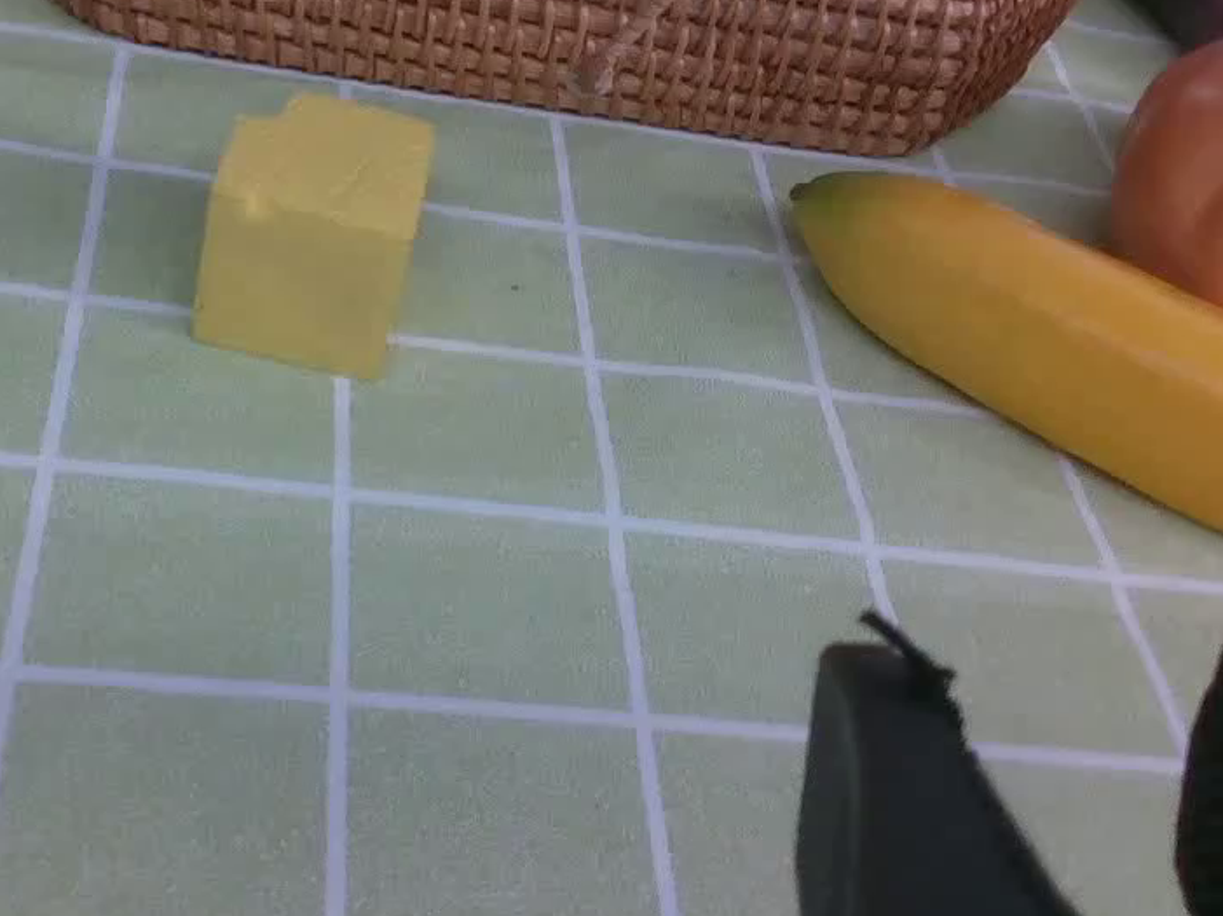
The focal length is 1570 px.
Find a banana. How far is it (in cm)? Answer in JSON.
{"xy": [1175, 405], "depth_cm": 28.4}
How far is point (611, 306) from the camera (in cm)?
32.5
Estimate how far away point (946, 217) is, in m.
0.302
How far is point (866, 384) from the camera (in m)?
0.330
